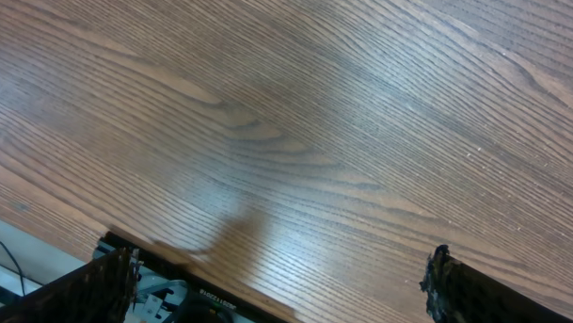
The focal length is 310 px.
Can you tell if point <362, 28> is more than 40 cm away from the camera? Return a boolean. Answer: false
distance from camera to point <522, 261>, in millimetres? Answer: Its depth is about 325 mm.
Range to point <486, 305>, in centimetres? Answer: 7.1 cm.
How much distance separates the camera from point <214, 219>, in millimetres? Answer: Approximately 345 mm.
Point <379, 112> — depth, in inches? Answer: 11.6 in, roughly.
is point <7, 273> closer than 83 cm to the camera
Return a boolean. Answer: true
